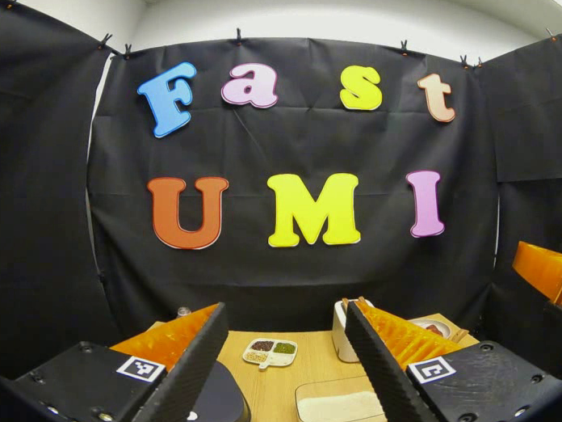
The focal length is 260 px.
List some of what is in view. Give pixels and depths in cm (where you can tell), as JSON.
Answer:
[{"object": "rice cooker", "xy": [214, 410]}, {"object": "small sectioned dish", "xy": [269, 351], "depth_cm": 67.1}, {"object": "rice tray", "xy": [340, 412]}]

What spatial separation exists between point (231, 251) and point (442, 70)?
4.039ft

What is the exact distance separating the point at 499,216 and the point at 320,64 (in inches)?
39.64

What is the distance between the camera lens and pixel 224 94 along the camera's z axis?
88.3 centimetres

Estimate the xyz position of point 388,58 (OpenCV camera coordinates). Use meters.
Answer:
(0.465, -0.749, 0.866)

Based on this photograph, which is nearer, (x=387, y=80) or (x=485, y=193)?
(x=485, y=193)

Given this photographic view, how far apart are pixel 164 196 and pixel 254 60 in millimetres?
715

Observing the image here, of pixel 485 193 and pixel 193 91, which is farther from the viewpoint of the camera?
pixel 193 91

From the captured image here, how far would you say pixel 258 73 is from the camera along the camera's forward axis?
0.880m

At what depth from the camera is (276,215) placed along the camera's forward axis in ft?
2.968

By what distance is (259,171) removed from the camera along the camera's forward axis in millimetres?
902

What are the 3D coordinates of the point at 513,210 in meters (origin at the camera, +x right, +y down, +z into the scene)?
(0.870, 0.022, 0.673)

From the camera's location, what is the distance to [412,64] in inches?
33.45

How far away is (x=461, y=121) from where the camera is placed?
0.788 m

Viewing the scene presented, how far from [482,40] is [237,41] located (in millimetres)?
1338

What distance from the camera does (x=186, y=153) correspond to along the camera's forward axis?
2.945ft

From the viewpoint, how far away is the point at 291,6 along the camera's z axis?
34.83 inches
